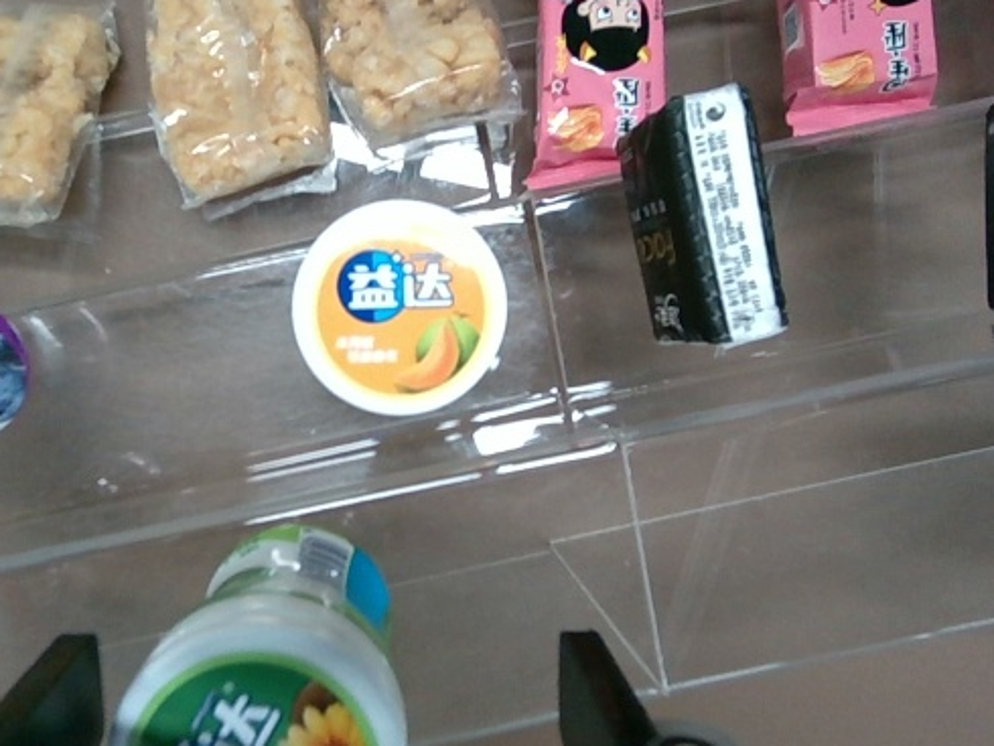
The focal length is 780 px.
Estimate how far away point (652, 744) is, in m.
0.100
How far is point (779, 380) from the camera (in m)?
0.368
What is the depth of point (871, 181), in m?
0.366
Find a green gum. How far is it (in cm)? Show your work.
Location: (262, 730)
Edge pixels: (128, 691), (400, 691)
Span in the image = 400 - 128 = 272 px
Actual span ~ 4.9 cm
Distance = focal length * actual span / span in the image = 780 * 4.9 / 272 = 14.1 cm
